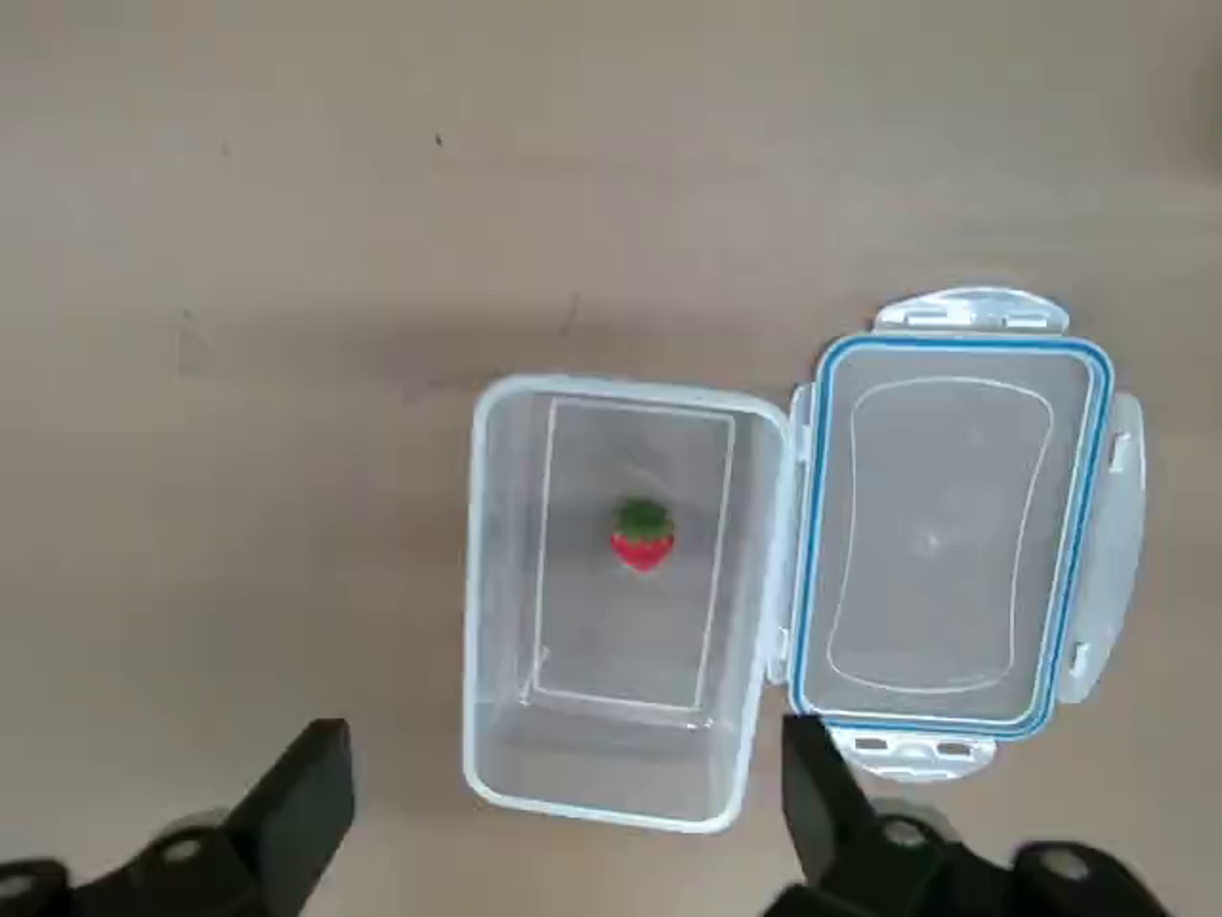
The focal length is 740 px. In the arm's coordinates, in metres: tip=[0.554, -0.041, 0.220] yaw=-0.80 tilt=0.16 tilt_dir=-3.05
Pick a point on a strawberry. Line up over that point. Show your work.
Strawberry: pixel (642, 539)
Where the gripper would land: (641, 469)
Error right in the picture ≈ 0.002 m
Error up in the picture ≈ -0.028 m
Picture right, in the arm's axes = (cos(yaw), sin(yaw)) = (cos(-0.80), sin(-0.80)) = (0.697, -0.717)
Picture up, in the arm's axes = (-sin(yaw), cos(yaw)) = (0.717, 0.697)
Move = error right × picture right + error up × picture up = 0.002 × (0.697, -0.717) + (-0.028) × (0.717, 0.697) = (-0.019, -0.021) m
New position = tip + move = (0.554, -0.041) + (-0.019, -0.021) = (0.535, -0.062) m
Length of the move = √((-0.019)² + (-0.021)²) = 0.028 m
Already lined up (within 0.02 m)? 0.028 ≥ 0.02, so no
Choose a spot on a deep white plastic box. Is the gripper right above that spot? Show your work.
Deep white plastic box: pixel (909, 549)
Where the gripper would land: (641, 469)
Error right in the picture ≈ 0.131 m
Error up in the picture ≈ -0.038 m
Picture right, in the arm's axes = (cos(yaw), sin(yaw)) = (cos(-0.80), sin(-0.80)) = (0.697, -0.717)
Picture up, in the arm's axes = (-sin(yaw), cos(yaw)) = (0.717, 0.697)
Move = error right × picture right + error up × picture up = 0.131 × (0.697, -0.717) + (-0.038) × (0.717, 0.697) = (0.064, -0.120) m
New position = tip + move = (0.554, -0.041) + (0.064, -0.120) = (0.618, -0.161) m
Length of the move = √(0.064² + (-0.120)²) = 0.136 m
Lined up (within 0.02 m)? 0.136 ≥ 0.02, so no
